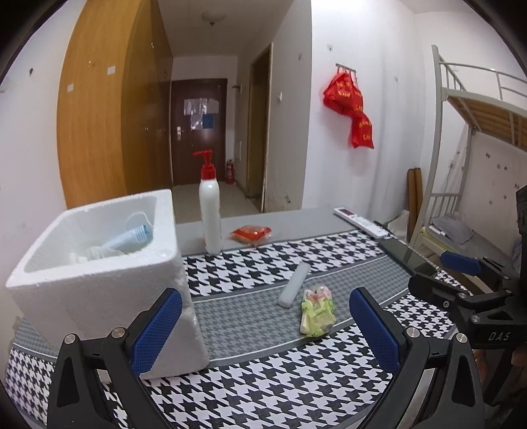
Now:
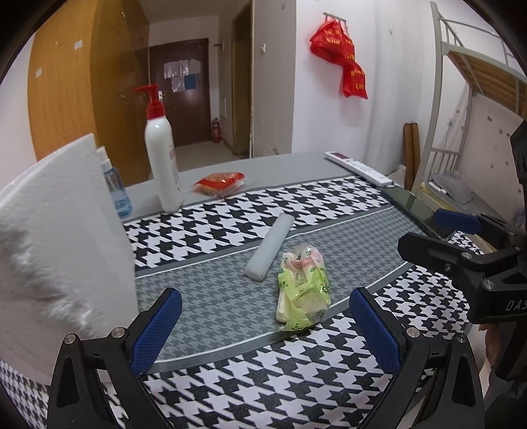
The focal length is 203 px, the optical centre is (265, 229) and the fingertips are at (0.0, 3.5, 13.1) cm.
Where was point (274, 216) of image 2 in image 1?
[296, 264]
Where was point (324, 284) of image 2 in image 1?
[331, 309]
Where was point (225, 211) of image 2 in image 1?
[258, 257]
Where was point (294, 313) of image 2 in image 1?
[313, 325]
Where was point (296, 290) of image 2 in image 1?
[314, 312]
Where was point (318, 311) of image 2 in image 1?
[328, 324]
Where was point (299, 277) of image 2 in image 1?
[315, 305]
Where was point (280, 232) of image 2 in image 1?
[301, 275]
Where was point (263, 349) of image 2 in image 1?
[291, 350]
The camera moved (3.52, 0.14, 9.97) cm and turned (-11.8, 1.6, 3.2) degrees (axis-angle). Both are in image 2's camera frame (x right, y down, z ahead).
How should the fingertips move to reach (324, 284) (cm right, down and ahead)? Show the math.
In image 1: (331, 309)
Lens distortion: too large to triangulate
Depth by eye ~ 16.0 cm
Right of the camera ~ 4.9 cm
Down from the camera ~ 4.6 cm
From the fingertips = (right, down, depth) - fingertips = (4.9, 4.6, 16.0) - (0.0, 3.5, 13.1) = (4.9, 1.1, 2.9) cm
Would the fingertips close on that exact spot? no
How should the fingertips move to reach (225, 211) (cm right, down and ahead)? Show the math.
In image 1: (258, 257)
Lens distortion: small
With the camera's turn undone = (258, 257) rotated by (11.8, -1.6, -3.2) degrees = (253, 216)
Disparity in x = 253 - 225 = 28 px
Pixels from centre = 253 - 265 = -12 px
Depth = (focal length * move right - pixels from centre * move ahead) / disparity = (203 * 3.52 - (-12) * 9.97) / 28 = (714.56 - (-119.64)) / 28 = 834.2 / 28 = 29.8 cm
Right of the camera ~ -5.9 cm
Down from the camera ~ -2.8 cm
From the fingertips = (right, down, depth) - fingertips = (-5.9, -2.8, 29.8) - (0.0, 3.5, 13.1) = (-5.9, -6.3, 16.7) cm
Would the fingertips close on that exact spot? no
